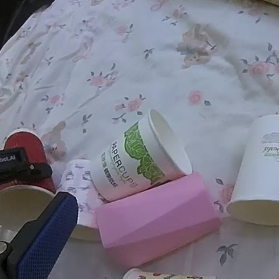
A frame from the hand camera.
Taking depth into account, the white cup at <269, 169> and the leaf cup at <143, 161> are 10.4 cm apart.
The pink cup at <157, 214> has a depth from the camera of 19.5 cm.
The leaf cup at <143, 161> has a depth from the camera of 21.9 cm.
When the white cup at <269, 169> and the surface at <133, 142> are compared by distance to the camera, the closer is the white cup at <269, 169>.
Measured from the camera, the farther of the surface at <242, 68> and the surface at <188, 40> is the surface at <188, 40>.
